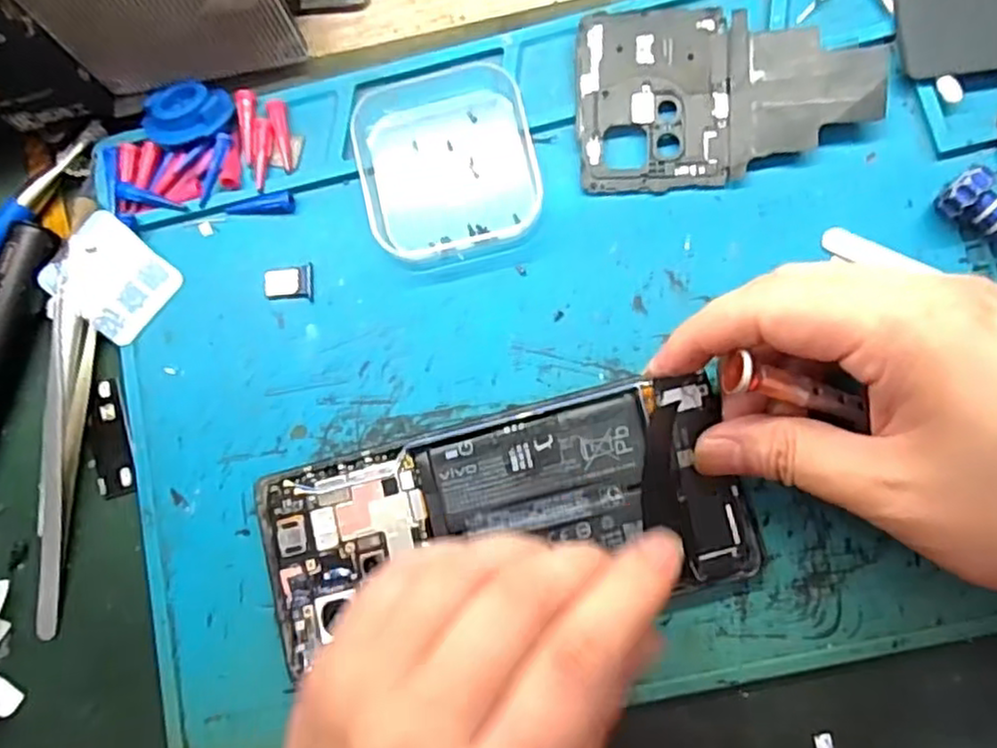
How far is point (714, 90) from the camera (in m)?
0.25
